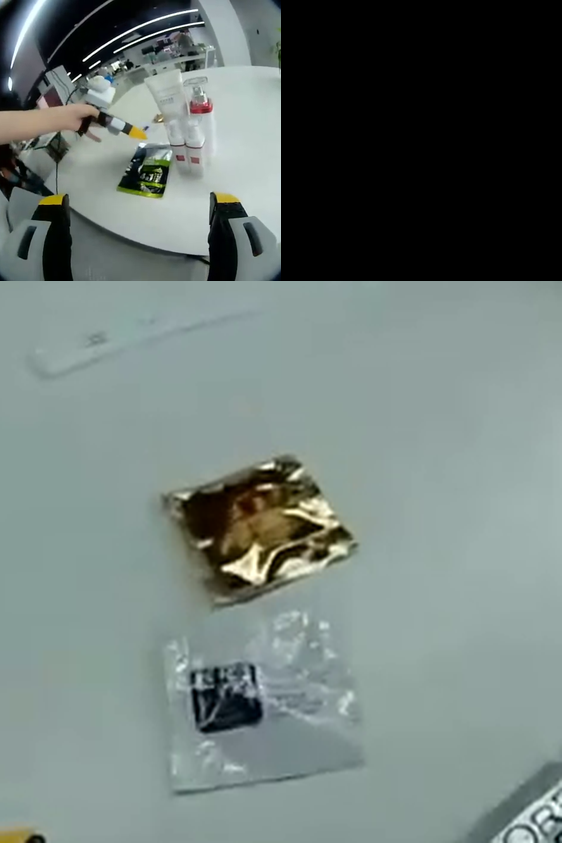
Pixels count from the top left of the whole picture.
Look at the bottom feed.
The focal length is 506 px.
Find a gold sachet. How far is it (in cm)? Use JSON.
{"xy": [258, 525], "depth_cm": 20.3}
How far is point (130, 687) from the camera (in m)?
0.164
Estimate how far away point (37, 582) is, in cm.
18.1
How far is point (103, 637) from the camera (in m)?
0.172
